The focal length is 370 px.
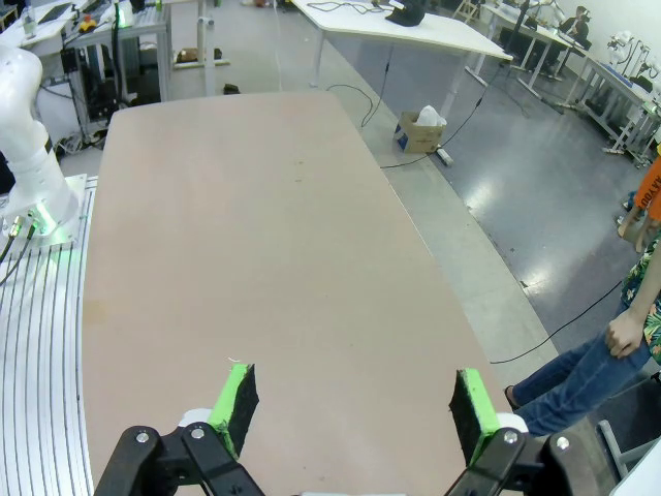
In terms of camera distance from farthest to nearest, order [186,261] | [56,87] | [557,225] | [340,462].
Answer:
[557,225] → [56,87] → [186,261] → [340,462]

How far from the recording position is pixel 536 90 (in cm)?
391.6

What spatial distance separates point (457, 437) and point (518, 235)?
1993 millimetres

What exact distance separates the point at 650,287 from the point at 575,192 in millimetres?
2488

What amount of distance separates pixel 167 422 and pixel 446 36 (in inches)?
80.93

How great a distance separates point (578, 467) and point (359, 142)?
852 mm

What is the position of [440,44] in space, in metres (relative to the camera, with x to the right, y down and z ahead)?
(0.548, -1.094, 1.589)

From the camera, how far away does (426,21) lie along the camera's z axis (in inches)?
70.87

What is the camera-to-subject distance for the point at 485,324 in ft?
5.569

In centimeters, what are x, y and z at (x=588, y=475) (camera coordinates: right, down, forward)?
(6.2, 5.1, 6.4)

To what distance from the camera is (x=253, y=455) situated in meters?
0.419

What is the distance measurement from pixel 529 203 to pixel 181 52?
121.88 inches

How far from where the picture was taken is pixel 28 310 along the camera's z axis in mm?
594

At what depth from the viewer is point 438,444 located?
0.461 meters

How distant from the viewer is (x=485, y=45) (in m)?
1.735

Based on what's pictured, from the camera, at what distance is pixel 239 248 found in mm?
607

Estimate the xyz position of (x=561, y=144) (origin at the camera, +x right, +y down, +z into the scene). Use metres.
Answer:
(2.336, -1.209, 3.145)

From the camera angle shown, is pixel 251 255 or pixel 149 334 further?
pixel 251 255

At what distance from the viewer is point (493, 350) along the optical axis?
161.5 cm

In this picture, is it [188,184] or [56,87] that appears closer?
[188,184]

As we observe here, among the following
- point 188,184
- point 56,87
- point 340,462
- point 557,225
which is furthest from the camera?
point 557,225

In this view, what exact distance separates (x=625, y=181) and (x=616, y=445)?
121.18 inches

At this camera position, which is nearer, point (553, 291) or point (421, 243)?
point (421, 243)
